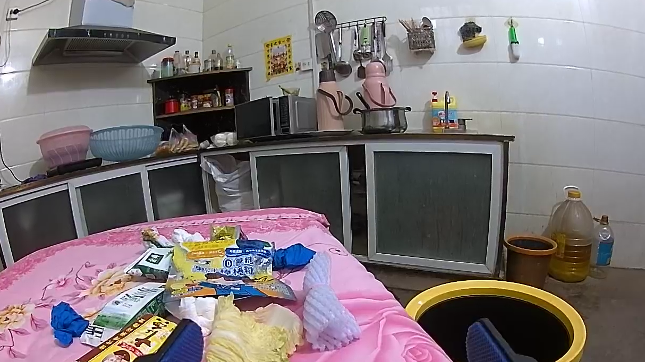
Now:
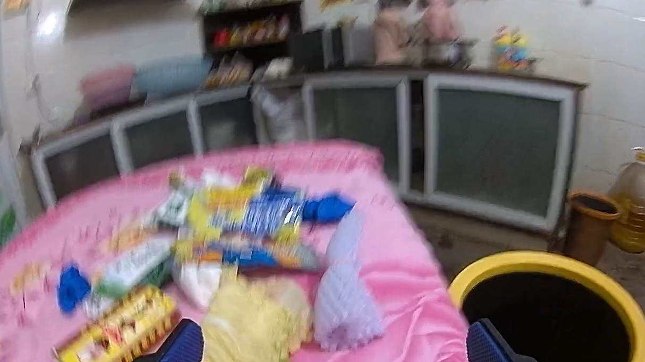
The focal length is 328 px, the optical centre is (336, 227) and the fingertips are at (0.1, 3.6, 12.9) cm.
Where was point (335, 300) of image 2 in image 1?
[322, 307]
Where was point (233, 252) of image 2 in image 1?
[224, 287]
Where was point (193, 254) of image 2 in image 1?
[188, 290]
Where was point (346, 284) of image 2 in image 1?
[328, 298]
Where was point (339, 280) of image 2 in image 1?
[322, 295]
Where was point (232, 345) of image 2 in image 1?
[241, 351]
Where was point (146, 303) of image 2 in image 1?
[155, 328]
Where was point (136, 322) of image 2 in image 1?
[150, 340]
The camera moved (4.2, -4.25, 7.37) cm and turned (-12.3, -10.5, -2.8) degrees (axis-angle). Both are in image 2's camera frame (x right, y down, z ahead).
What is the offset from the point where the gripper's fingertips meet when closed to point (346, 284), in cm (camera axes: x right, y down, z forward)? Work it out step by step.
Match in image 1: (328, 298)
Lens distortion: small
With the camera's turn undone = (328, 298) rotated by (12.3, 10.5, 2.8) degrees = (387, 228)
Shift in y = 228 - 284 = -56 px
Pixels from centre = 228 - 227 = 1 px
Depth = (focal length * move down - pixels from centre * move ahead) / shift = (328 * (-4.25) - 1 * 7.37) / (-56) = (-1394 - 7.37) / (-56) = -1401.37 / (-56) = 25.0 cm
Right of the camera = (x - centre x) * depth / focal length = (346 - 336) * 25.0 / 328 = 0.8 cm
Down from the camera = (y - centre y) * depth / focal length = (284 - 227) * 25.0 / 328 = 4.3 cm
Offset = (right, down, depth) - fingertips = (0.8, 4.3, 25.0) - (0.1, 3.6, 12.9) = (0.7, 0.7, 12.1) cm
If I closed now, would that point be between the fingertips? no
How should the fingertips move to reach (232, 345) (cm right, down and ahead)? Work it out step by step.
Match in image 1: (241, 351)
Lens distortion: noticeable, but triangulation still works here
With the camera's turn undone = (241, 351) rotated by (12.3, 10.5, 2.8) degrees = (303, 270)
Shift in y = 270 - 345 = -75 px
Pixels from centre = 270 - 227 = 43 px
Depth = (focal length * move down - pixels from centre * move ahead) / shift = (328 * (-4.25) - 43 * 7.37) / (-75) = (-1394 - 316.91) / (-75) = -1710.91 / (-75) = 22.8 cm
Right of the camera ≈ -7.9 cm
Down from the camera ≈ 8.9 cm
Offset = (right, down, depth) - fingertips = (-7.9, 8.9, 22.8) - (0.1, 3.6, 12.9) = (-8.0, 5.3, 9.9) cm
If I closed now, would that point be between the fingertips? no
